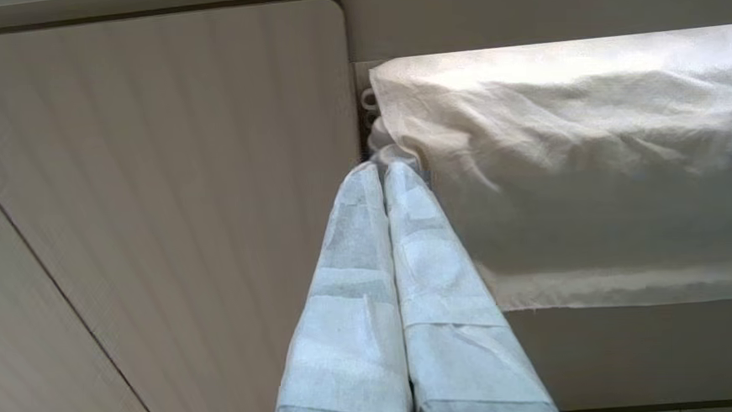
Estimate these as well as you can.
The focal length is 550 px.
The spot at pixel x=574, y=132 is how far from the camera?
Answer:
~76.3 centimetres.
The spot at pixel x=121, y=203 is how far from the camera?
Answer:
~60.3 centimetres.
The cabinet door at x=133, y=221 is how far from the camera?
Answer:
~62.3 centimetres.
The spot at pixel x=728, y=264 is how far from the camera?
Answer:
~78.8 centimetres.
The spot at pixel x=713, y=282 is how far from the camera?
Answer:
~78.5 centimetres.
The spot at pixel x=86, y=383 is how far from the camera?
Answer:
~87.2 centimetres.
